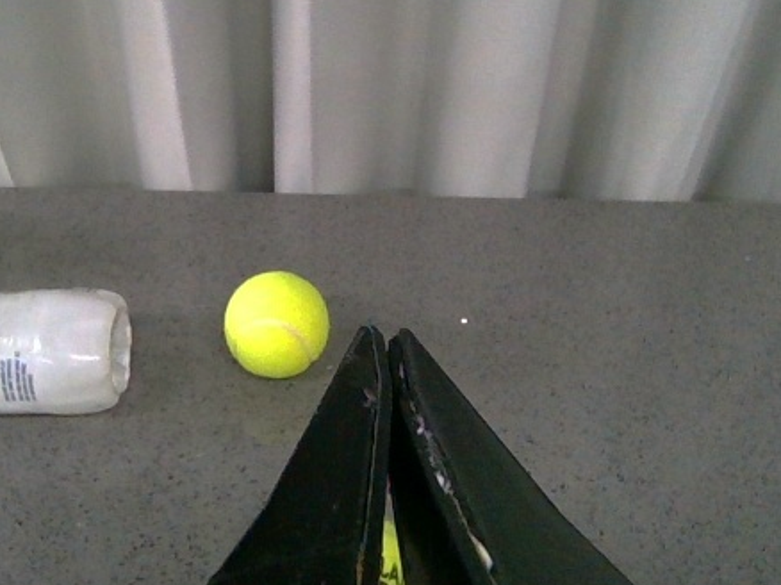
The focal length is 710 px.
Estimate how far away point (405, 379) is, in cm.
8.6
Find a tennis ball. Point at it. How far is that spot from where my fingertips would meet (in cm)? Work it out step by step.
Where the fingertips would meet: at (366, 348), depth ≈ 10.0 cm
Tennis ball: at (277, 321), depth ≈ 43.3 cm
Ahead = object depth - fingertip depth = 43.3 - 10.0 = 33.3 cm
Right of the fingertips ≈ -2.8 cm
Down from the fingertips ≈ 5.9 cm
Straight-line distance = √(ahead² + right² + down²) = √(33.3² + (-2.8)² + 5.9²) = 33.9 cm
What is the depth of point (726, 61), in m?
0.575
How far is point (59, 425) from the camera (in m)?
0.429
